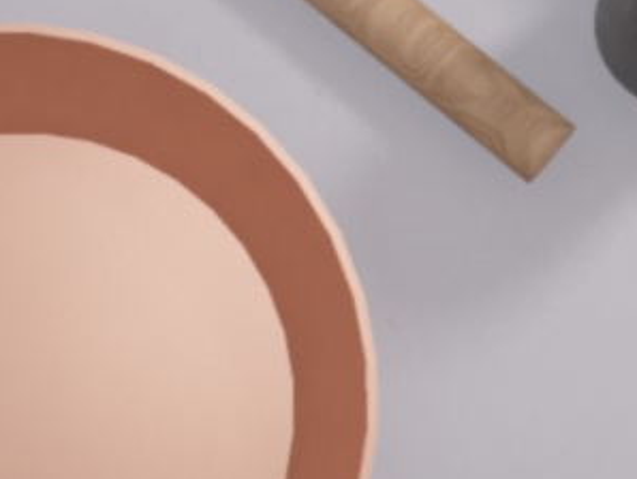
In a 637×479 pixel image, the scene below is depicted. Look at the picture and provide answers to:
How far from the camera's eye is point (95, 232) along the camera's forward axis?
584 millimetres

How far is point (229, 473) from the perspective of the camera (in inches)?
22.42

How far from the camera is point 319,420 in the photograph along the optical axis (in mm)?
557

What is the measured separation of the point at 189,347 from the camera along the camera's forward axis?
22.70 inches

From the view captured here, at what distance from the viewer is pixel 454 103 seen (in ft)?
1.874
